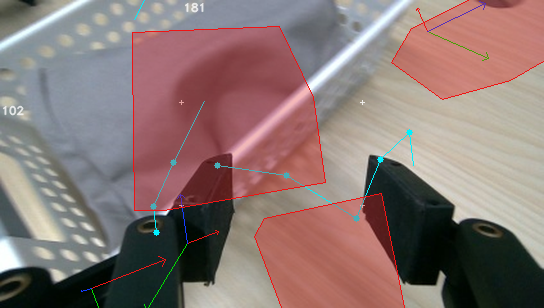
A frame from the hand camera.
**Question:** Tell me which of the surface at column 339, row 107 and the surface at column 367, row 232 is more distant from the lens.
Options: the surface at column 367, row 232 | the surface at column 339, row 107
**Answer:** the surface at column 339, row 107

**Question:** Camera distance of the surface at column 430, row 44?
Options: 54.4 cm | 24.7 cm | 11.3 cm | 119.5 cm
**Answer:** 24.7 cm

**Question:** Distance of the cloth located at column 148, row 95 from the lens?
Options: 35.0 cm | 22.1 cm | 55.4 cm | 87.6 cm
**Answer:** 22.1 cm

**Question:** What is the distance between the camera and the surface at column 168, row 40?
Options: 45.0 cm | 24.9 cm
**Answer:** 24.9 cm

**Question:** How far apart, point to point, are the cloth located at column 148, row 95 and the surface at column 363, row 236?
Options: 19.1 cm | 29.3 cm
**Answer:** 19.1 cm

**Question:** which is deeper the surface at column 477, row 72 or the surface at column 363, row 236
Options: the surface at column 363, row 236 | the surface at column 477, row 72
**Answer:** the surface at column 477, row 72

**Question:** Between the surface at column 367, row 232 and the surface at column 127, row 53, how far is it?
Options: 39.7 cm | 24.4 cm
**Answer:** 24.4 cm

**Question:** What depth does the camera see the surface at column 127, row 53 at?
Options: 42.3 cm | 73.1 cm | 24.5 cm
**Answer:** 24.5 cm

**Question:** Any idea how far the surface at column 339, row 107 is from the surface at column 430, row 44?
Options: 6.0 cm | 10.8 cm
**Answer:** 10.8 cm

